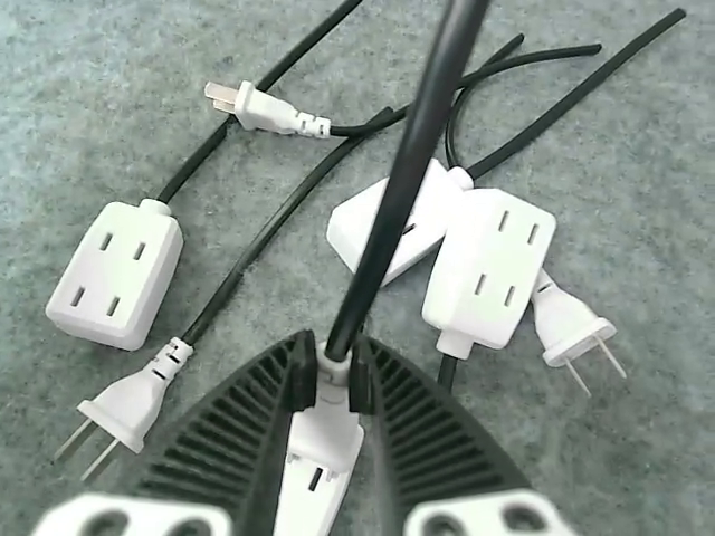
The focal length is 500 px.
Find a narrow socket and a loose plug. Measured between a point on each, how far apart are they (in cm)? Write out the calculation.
Narrow socket: at (315, 481), depth: about 15.0 cm
Loose plug: at (570, 325), depth: about 16.9 cm
Difference in the image plane: about 9.4 cm
Depth difference = 16.9 - 15.0 = 1.9 cm
Total distance = sqrt(difference in the image plane^2 + depth difference^2) = sqrt(9.4^2 + 1.9^2) = 9.6 cm
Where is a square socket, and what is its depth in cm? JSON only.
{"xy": [488, 268], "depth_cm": 17.0}
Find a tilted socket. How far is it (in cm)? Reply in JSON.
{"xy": [358, 228], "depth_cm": 17.1}
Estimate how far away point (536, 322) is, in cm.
18.0
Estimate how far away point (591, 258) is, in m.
0.193
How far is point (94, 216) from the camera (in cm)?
20.9
